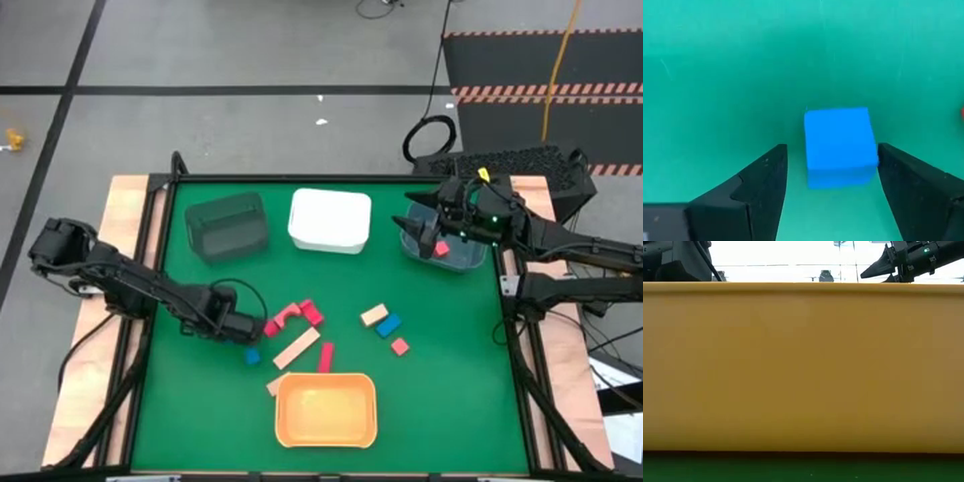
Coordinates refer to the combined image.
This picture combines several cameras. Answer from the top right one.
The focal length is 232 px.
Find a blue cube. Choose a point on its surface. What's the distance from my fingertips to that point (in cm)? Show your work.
Where the fingertips would meet: pixel (830, 155), depth ≈ 11.0 cm
Blue cube: pixel (839, 148), depth ≈ 9.2 cm
Ahead = object depth - fingertip depth = 9.2 - 11.0 = -1.8 cm
Right of the fingertips ≈ 0.2 cm
Down from the fingertips ≈ -0.6 cm
Straight-line distance = sqrt(ahead^2 + right^2 + down^2) = sqrt((-1.8)^2 + 0.2^2 + (-0.6)^2) = 1.9 cm
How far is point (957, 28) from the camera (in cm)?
9.7
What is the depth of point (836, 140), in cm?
9.3
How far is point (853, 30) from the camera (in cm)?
9.6
